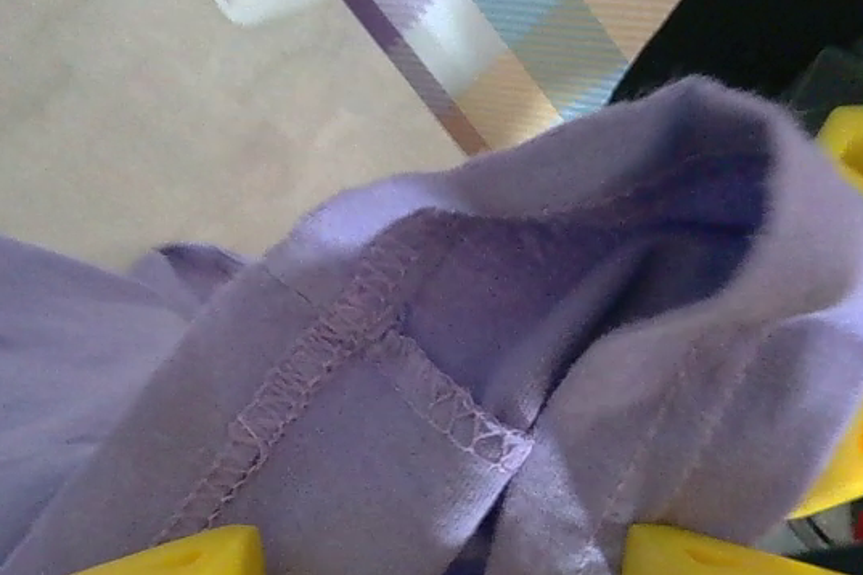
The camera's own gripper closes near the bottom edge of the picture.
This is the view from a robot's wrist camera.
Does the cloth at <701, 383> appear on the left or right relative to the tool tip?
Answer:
The lateral correction needed for the cloth at <701, 383> is to the right.
